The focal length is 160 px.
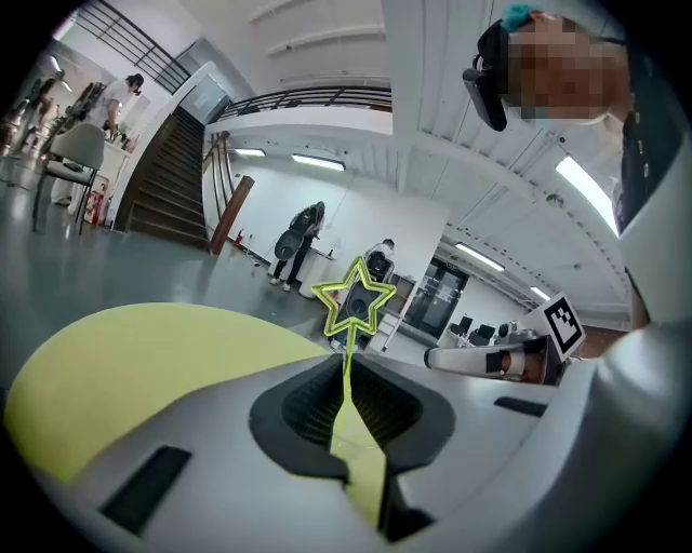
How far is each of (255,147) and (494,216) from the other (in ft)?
17.670

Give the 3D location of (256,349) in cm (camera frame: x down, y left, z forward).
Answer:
(16.5, 20.1, 32.1)

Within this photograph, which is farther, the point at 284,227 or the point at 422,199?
the point at 284,227

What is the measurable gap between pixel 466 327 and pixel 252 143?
7211 millimetres

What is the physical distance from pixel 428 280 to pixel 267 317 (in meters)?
4.760

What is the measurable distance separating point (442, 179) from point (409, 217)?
81.5cm

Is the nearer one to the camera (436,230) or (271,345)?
(271,345)

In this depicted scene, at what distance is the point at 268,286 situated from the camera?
204.7 cm

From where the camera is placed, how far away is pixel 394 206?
2.675 metres

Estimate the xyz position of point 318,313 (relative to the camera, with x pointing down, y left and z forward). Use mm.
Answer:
(485, 363, 2044)

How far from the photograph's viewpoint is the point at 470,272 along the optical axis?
3935mm

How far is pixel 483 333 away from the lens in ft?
9.150

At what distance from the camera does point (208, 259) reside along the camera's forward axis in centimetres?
170.3

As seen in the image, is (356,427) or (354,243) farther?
(354,243)

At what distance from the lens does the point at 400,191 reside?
2.563m

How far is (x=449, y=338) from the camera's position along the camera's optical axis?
4.333 metres

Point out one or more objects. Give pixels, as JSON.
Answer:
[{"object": "star stick", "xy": [348, 347]}]

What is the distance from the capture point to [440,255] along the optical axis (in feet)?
12.674
